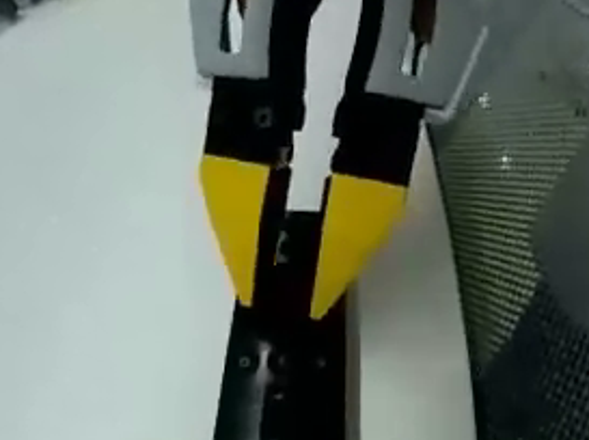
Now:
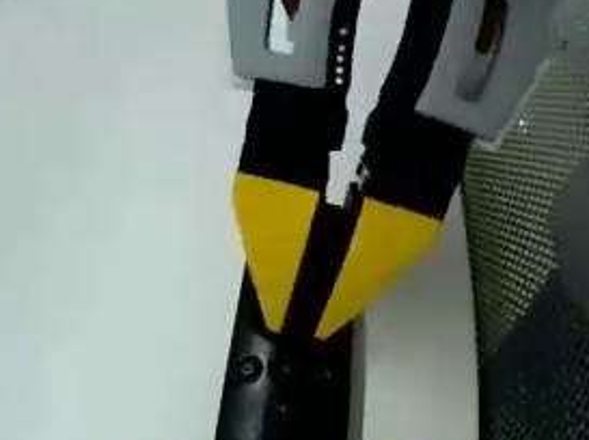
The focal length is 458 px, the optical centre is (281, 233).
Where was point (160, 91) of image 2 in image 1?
[153, 122]
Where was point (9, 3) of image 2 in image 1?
[3, 42]
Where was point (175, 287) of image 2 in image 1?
[171, 300]
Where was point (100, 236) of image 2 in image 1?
[97, 254]
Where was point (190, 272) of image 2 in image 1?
[186, 286]
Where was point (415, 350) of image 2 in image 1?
[407, 351]
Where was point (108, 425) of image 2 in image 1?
[107, 432]
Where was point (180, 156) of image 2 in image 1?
[173, 180]
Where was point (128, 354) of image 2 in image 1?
[126, 364]
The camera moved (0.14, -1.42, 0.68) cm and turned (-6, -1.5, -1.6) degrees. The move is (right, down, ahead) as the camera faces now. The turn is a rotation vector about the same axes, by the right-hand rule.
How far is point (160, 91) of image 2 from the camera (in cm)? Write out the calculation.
In image 1: (153, 122)
Lens distortion: too large to triangulate
Depth ≈ 25.0 cm
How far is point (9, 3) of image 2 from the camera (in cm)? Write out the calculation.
In image 1: (3, 42)
Lens distortion: too large to triangulate
Depth ≈ 37.6 cm
